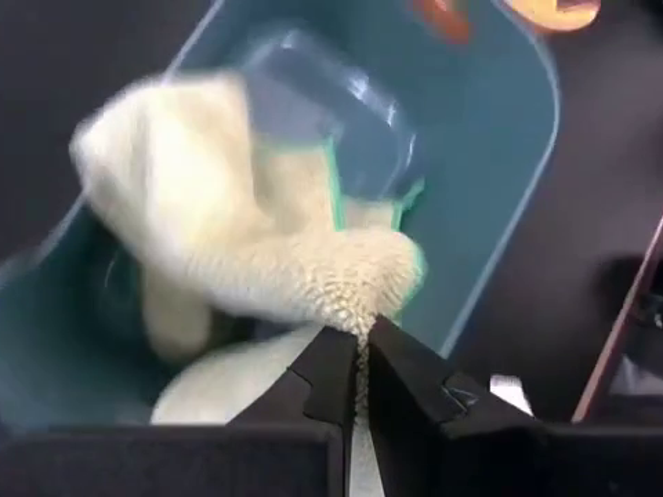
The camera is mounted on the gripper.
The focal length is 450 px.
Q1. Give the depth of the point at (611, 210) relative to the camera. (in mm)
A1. 433 mm

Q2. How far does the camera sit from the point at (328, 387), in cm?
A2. 6.8 cm

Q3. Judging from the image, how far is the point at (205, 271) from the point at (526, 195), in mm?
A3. 167 mm

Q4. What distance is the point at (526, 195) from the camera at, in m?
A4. 0.226 m

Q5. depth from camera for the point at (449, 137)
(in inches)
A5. 11.8 in

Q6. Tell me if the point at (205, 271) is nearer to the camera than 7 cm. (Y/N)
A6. N

